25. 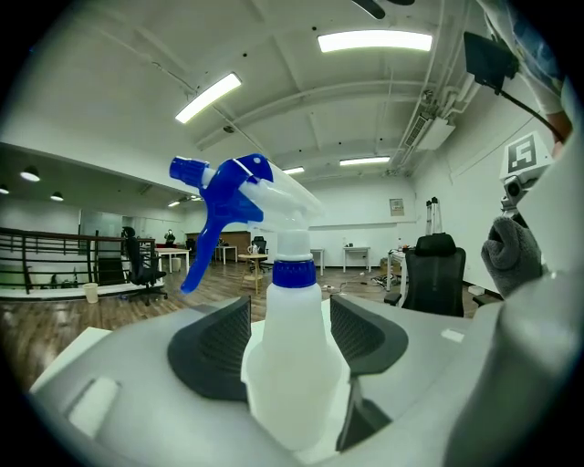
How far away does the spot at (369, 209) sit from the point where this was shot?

Looking through the camera, the spot at (369, 209) is about 382 cm away.

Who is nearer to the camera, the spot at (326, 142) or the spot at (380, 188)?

Between the spot at (326, 142) and the spot at (380, 188), the lens is nearest to the spot at (326, 142).

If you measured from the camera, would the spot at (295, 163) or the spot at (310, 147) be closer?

In this photo, of the spot at (295, 163) and the spot at (310, 147), the one closer to the camera is the spot at (310, 147).

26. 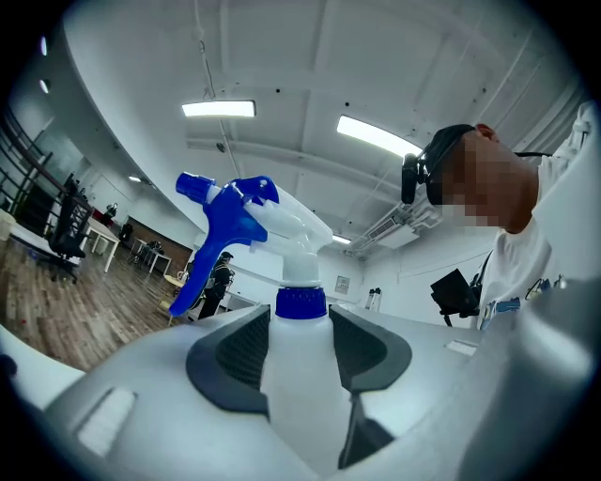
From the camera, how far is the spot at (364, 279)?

The range from the camera to the spot at (364, 279) is 420 cm.

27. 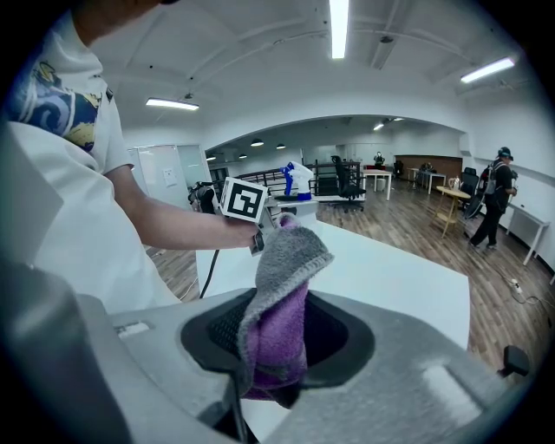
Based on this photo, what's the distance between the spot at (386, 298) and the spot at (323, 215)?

The spot at (386, 298) and the spot at (323, 215) sit about 256 cm from each other.

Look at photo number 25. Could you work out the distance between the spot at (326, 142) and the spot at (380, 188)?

The spot at (326, 142) and the spot at (380, 188) are 219 cm apart.

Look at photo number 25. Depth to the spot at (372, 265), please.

The distance between the lens and the spot at (372, 265) is 372 cm.

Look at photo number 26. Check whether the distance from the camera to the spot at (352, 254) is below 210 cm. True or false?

false

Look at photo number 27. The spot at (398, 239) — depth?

The depth of the spot at (398, 239) is 146 cm.

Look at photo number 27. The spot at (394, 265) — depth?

The depth of the spot at (394, 265) is 31 cm.

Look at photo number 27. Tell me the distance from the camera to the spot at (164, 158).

The distance between the camera and the spot at (164, 158) comes out to 261 cm.

